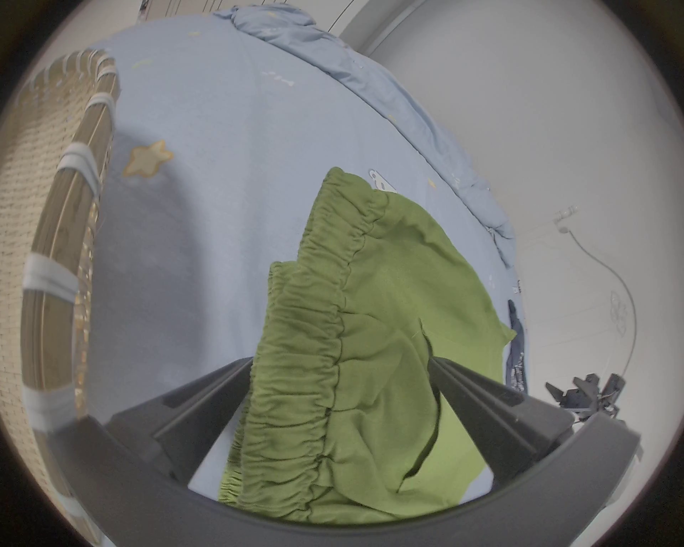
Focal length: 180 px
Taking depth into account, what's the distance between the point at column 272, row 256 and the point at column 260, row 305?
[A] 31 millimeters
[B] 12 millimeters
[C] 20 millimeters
[A] 31 millimeters
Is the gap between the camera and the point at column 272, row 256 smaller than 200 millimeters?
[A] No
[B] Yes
[B] Yes
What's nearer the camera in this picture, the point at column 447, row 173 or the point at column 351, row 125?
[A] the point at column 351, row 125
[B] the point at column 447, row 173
[A] the point at column 351, row 125
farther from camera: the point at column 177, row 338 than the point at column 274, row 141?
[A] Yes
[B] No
[B] No
